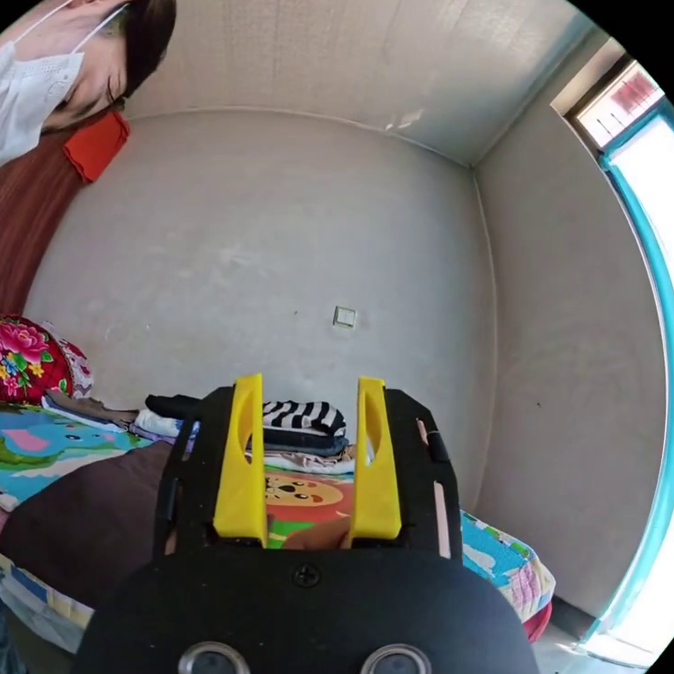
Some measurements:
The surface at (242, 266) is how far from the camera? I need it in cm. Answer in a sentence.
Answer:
The surface at (242, 266) lies at roughly 170 centimeters from the camera.
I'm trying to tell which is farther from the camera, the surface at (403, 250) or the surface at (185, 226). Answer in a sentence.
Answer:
Of the two, the surface at (403, 250) and the surface at (185, 226), the farther is the surface at (403, 250).
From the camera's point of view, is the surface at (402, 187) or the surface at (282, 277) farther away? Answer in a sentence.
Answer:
Comparing the surface at (402, 187) and the surface at (282, 277), the more distant object is the surface at (402, 187).
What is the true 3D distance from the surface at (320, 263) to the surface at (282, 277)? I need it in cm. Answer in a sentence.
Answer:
In the real scene, the surface at (320, 263) and the surface at (282, 277) are separated by 30 centimeters, point to point.
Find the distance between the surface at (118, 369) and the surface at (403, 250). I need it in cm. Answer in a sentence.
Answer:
As the crow flies, the surface at (118, 369) to the surface at (403, 250) is 232 centimeters.
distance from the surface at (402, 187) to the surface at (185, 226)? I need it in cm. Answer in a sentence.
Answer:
The 3D distance between the surface at (402, 187) and the surface at (185, 226) comes to 191 centimeters.
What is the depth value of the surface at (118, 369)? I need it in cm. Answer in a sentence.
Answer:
The camera is separated from the surface at (118, 369) by 133 centimeters.
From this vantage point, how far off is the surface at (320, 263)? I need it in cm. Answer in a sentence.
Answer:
The distance from the camera to the surface at (320, 263) is 184 centimeters.
